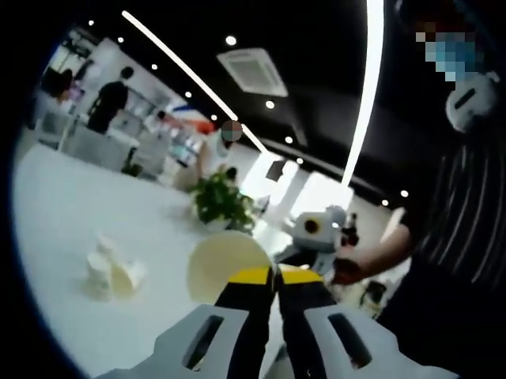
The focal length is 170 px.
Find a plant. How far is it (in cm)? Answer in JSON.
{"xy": [218, 199], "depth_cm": 75.8}
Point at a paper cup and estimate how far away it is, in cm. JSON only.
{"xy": [231, 252], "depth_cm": 11.3}
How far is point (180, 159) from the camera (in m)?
4.381
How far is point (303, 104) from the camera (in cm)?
283.4
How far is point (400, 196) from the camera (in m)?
3.804
